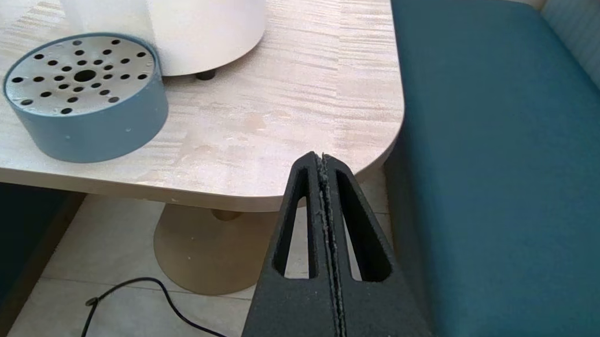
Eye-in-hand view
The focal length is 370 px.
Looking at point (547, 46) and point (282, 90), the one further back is point (547, 46).
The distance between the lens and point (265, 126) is 34cm.
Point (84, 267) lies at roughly 100cm from the camera.
